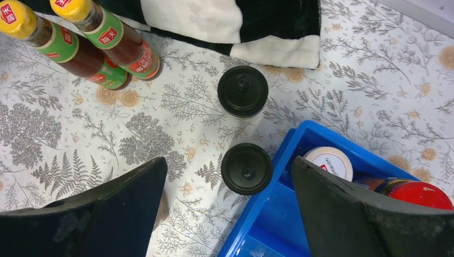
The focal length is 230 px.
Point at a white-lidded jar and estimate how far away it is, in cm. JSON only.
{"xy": [325, 156], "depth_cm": 27.4}
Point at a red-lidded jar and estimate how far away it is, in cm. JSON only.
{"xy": [418, 193], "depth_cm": 22.9}
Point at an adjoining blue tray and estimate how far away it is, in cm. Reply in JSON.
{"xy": [264, 242], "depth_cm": 31.4}
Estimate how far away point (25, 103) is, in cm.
40.3
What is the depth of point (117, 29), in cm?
25.9
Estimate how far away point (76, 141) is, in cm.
39.4
